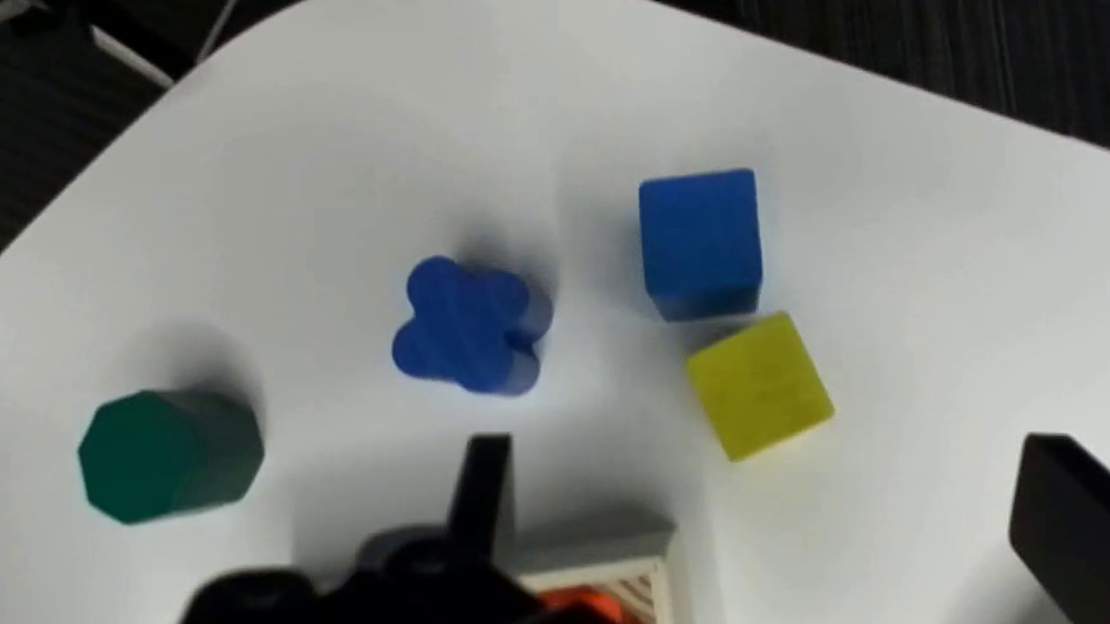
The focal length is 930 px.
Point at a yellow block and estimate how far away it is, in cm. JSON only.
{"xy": [756, 381], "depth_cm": 23.5}
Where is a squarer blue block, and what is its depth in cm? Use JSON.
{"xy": [699, 209], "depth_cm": 23.9}
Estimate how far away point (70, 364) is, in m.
0.328
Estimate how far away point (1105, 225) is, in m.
0.281
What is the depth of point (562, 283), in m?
0.305
